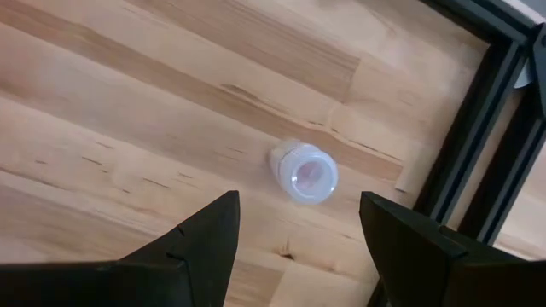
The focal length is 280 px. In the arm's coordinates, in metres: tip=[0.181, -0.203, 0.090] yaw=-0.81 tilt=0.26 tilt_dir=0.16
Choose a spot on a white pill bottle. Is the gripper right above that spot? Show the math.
White pill bottle: pixel (304, 173)
Spot straight below the gripper: (271, 159)
Gap right in the picture ≈ 0.013 m
Gap up in the picture ≈ 0.000 m
Picture right, in the arm's axes = (cos(yaw), sin(yaw)) = (cos(-0.81), sin(-0.81)) = (0.689, -0.724)
Picture up, in the arm's axes = (-sin(yaw), cos(yaw)) = (0.724, 0.689)
Move = gap right × picture right + gap up × picture up = 0.013 × (0.689, -0.724) + 0.000 × (0.724, 0.689) = (0.009, -0.009) m
Target = tip + move = (0.181, -0.203) + (0.009, -0.009) = (0.190, -0.212) m
Distance to move = √(0.009² + (-0.009)²) = 0.013 m
Lined up (within 0.02 m)? 0.013 < 0.02, so yes
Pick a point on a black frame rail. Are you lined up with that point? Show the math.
Black frame rail: pixel (461, 155)
Spot straight below the gripper: (271, 159)
Gap right in the picture ≈ 0.155 m
Gap up in the picture ≈ 0.002 m
Picture right, in the arm's axes = (cos(yaw), sin(yaw)) = (cos(-0.81), sin(-0.81)) = (0.689, -0.724)
Picture up, in the arm's axes = (-sin(yaw), cos(yaw)) = (0.724, 0.689)
Move = gap right × picture right + gap up × picture up = 0.155 × (0.689, -0.724) + 0.002 × (0.724, 0.689) = (0.108, -0.111) m
Target = tip + move = (0.181, -0.203) + (0.108, -0.111) = (0.289, -0.314) m
Distance to move = √(0.108² + (-0.111)²) = 0.155 m
Lined up (within 0.02 m)? 0.155 ≥ 0.02, so no
